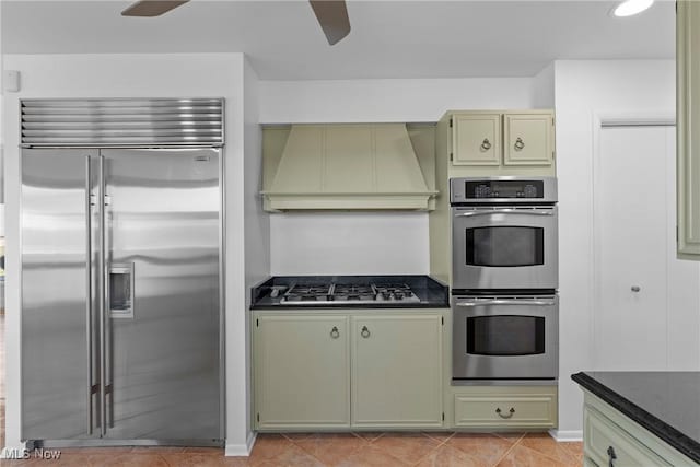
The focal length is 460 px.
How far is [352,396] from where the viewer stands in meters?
3.08

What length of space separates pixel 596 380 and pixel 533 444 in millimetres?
1719

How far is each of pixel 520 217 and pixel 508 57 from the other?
1.07 m

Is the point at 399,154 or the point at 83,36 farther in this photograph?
the point at 399,154

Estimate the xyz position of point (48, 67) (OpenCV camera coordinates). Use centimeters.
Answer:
(-190, -105, 291)

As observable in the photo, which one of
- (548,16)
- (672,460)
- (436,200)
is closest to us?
(672,460)

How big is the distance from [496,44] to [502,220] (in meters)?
1.10

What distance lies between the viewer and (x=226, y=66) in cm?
293

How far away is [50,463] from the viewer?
281 cm

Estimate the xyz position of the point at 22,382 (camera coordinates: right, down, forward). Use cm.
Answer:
(-206, 94, 291)

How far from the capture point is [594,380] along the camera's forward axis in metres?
1.58

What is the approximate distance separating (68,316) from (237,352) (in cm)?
107

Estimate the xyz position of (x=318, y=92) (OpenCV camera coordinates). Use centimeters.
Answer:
(-24, -108, 354)

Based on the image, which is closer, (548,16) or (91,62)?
(548,16)

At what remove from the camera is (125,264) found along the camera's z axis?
9.42 ft

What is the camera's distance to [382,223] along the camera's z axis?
381cm

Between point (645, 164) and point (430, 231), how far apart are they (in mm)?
1538

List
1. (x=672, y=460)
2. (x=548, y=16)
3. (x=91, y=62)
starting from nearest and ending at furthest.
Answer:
(x=672, y=460) < (x=548, y=16) < (x=91, y=62)

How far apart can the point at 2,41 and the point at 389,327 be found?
2.91m

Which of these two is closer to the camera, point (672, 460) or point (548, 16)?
point (672, 460)

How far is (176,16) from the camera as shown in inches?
96.0

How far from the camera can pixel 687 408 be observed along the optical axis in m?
1.32

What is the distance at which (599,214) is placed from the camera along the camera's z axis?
3.07 m
